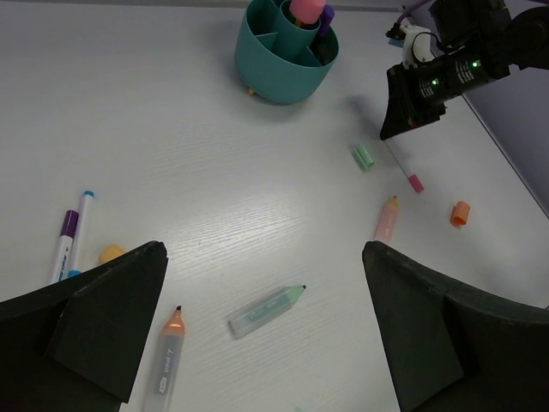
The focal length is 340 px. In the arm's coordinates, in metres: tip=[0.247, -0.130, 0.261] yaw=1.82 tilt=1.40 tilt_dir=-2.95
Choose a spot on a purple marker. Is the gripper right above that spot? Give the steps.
Purple marker: at (60, 266)
Spot straight below the gripper: (196, 333)
Gap right in the image ~ -0.142 m
Gap up in the image ~ 0.057 m
Image right, in the arm's axes = (cos(yaw), sin(yaw)) = (cos(1.82), sin(1.82)) = (-0.247, 0.969)
Image up, in the arm's axes = (-sin(yaw), cos(yaw)) = (-0.969, -0.247)
Move = gap right * image right + gap up * image up = -0.142 * (-0.247, 0.969) + 0.057 * (-0.969, -0.247) = (-0.020, -0.152) m
Goal = tip + move = (0.247, -0.130) + (-0.020, -0.152) = (0.227, -0.282) m
Distance to move = sqrt((-0.020)**2 + (-0.152)**2) = 0.153 m
Lined up (within 0.02 m)? 0.153 >= 0.02, so no
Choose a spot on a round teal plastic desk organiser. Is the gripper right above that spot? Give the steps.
Round teal plastic desk organiser: at (283, 60)
Spot straight below the gripper: (196, 333)
Gap right in the image ~ 0.067 m
Gap up in the image ~ 0.335 m
Image right, in the arm's axes = (cos(yaw), sin(yaw)) = (cos(1.82), sin(1.82)) = (-0.247, 0.969)
Image up, in the arm's axes = (-sin(yaw), cos(yaw)) = (-0.969, -0.247)
Move = gap right * image right + gap up * image up = 0.067 * (-0.247, 0.969) + 0.335 * (-0.969, -0.247) = (-0.341, -0.018) m
Goal = tip + move = (0.247, -0.130) + (-0.341, -0.018) = (-0.094, -0.148) m
Distance to move = sqrt((-0.341)**2 + (-0.018)**2) = 0.341 m
Lined up (within 0.02 m)? 0.341 >= 0.02, so no
